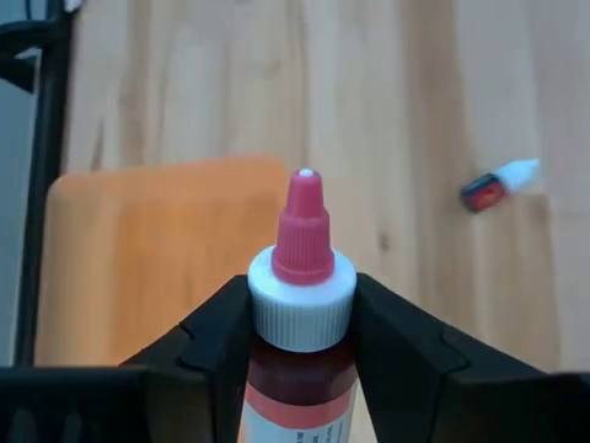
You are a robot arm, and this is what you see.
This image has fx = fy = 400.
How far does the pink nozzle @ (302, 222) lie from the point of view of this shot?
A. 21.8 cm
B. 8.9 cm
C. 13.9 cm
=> B
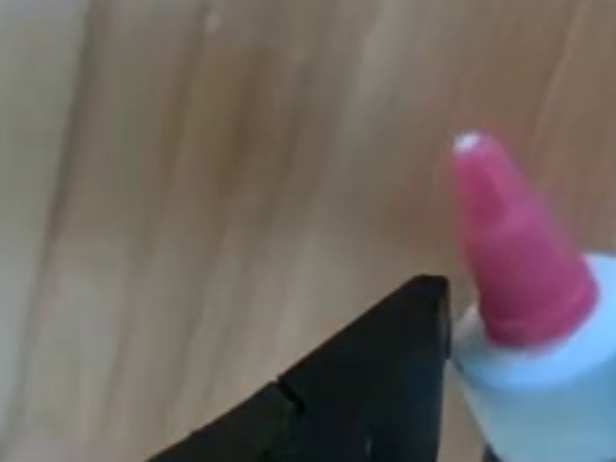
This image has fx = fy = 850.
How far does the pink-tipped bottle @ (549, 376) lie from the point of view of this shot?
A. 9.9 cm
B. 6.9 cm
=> A
